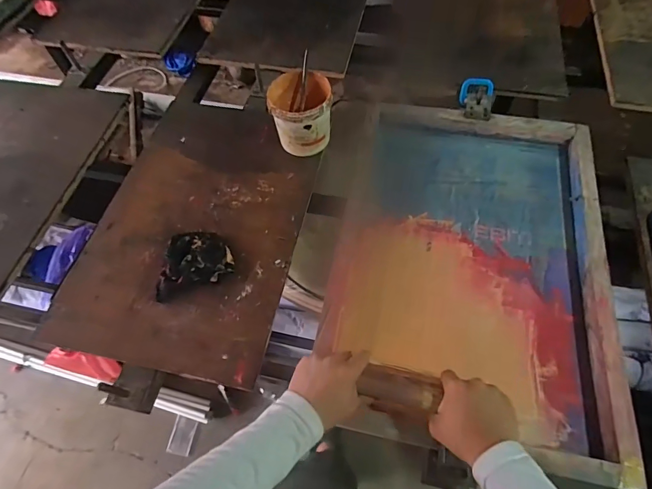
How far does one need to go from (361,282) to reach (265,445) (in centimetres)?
31.4

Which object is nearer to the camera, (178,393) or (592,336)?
(592,336)

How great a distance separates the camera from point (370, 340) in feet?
2.14

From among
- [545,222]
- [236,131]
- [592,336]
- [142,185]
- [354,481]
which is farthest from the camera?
[354,481]

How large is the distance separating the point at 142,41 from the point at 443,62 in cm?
82.9

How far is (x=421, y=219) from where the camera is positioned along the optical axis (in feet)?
2.45

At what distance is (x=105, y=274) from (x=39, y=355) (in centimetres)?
109.4

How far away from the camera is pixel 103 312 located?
0.69 meters

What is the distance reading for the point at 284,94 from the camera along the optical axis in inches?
32.27

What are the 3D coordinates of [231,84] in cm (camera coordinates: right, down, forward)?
(-60.1, -101.4, 245.5)

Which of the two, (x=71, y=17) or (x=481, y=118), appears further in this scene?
(x=71, y=17)

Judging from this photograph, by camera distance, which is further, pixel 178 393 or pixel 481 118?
pixel 178 393

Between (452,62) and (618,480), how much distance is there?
973mm

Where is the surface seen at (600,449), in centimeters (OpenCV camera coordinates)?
(38.9, 29.0, 54.7)

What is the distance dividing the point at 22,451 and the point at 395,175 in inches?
62.90

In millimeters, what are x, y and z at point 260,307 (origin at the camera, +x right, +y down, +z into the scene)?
(-115, 111, 678)

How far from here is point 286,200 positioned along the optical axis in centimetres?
78.8

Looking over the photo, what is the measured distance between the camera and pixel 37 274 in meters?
1.49

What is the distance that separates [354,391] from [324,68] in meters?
0.82

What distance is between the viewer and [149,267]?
73.4 cm

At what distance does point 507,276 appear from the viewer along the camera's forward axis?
2.222ft

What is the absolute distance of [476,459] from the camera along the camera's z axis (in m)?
0.43

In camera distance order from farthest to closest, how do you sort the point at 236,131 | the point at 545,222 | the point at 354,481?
the point at 354,481
the point at 236,131
the point at 545,222
